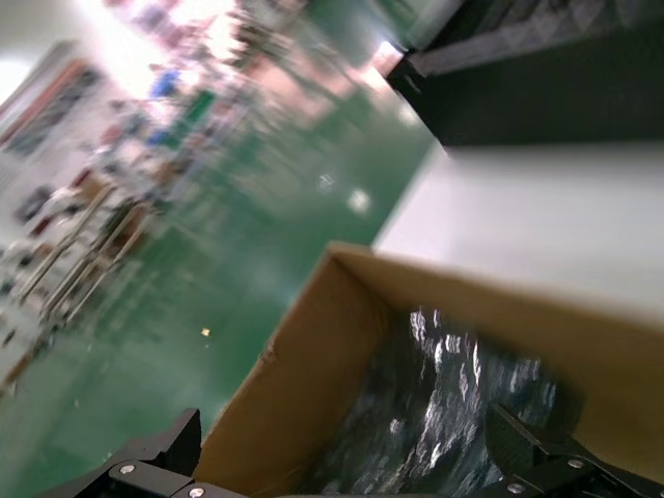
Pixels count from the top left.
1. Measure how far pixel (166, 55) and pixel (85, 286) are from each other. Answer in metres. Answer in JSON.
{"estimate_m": 3.76}
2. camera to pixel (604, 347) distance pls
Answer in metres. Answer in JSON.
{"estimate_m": 0.22}
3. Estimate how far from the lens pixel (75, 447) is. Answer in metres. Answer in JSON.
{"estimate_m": 3.09}
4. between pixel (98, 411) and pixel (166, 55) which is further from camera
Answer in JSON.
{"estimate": "pixel (166, 55)"}
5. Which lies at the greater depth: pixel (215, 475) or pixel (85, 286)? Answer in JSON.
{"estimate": "pixel (85, 286)"}
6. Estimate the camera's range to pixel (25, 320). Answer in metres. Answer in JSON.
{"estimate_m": 5.76}
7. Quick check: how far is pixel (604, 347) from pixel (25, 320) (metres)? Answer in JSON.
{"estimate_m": 7.21}
